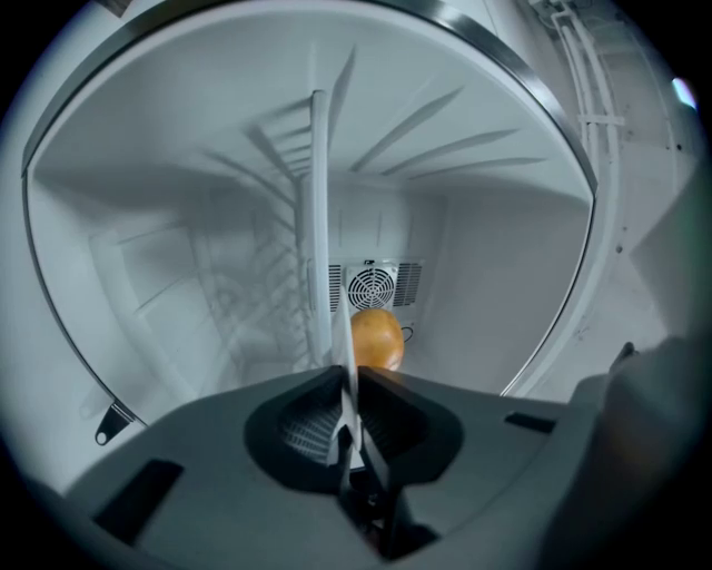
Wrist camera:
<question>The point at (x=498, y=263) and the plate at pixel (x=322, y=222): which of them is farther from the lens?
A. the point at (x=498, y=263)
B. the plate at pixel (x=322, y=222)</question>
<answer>A. the point at (x=498, y=263)</answer>
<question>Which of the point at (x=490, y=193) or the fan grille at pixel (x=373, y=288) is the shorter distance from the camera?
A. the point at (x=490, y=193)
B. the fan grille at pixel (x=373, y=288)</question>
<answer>A. the point at (x=490, y=193)</answer>
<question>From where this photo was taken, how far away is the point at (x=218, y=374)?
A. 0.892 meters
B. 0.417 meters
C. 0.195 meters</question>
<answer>C. 0.195 meters</answer>
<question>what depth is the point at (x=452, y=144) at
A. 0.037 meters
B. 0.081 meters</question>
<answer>B. 0.081 meters</answer>
